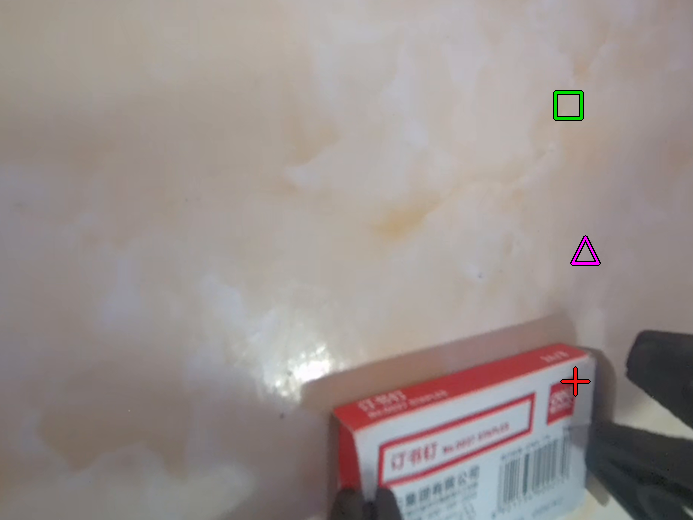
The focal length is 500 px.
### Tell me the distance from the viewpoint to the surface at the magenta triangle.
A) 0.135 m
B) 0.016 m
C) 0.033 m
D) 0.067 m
A

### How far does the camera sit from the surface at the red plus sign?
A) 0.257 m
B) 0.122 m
B

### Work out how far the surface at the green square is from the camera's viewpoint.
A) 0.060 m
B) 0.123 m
B

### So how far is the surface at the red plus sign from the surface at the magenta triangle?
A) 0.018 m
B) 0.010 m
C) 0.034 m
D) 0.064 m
C

